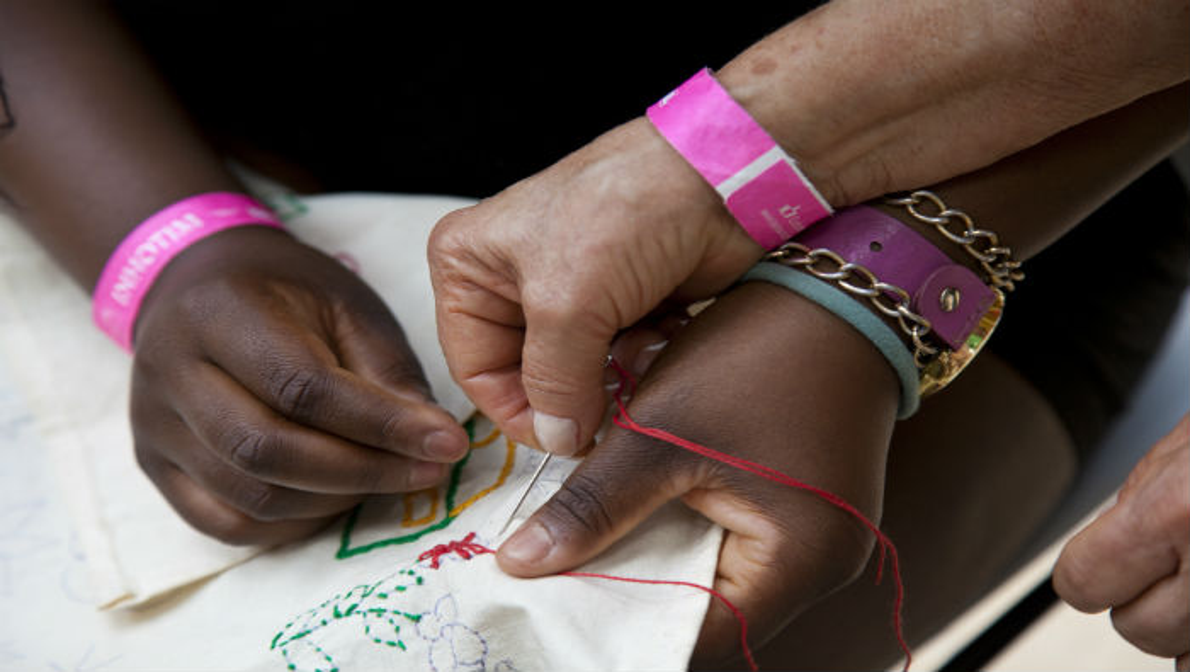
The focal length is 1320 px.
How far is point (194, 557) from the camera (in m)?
0.452
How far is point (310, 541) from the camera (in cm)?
45.1
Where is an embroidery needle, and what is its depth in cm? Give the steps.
Position in the image: (526, 494)
Endpoints: (498, 536), (549, 453)
Size in the image = sqrt((549 - 498)^2 + (536 - 453)^2) = 97 px
True size ≈ 3.0 cm
Depth = focal length * true size / size in the image = 1320 * 3.0 / 97 = 40.8 cm
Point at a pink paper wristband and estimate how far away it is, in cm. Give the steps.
Position in the image: (162, 250)
Endpoints: (92, 313), (242, 194)
Size in the image = sqrt((242 - 92)^2 + (313 - 194)^2) = 191 px
True size ≈ 7.1 cm
Depth = focal length * true size / size in the image = 1320 * 7.1 / 191 = 49.1 cm
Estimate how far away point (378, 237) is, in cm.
52.8
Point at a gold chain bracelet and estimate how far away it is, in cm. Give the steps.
Position in the image: (862, 290)
Endpoints: (787, 242), (937, 349)
Size in the image = sqrt((937 - 787)^2 + (349 - 242)^2) = 184 px
True size ≈ 5.6 cm
Depth = focal length * true size / size in the image = 1320 * 5.6 / 184 = 40.2 cm
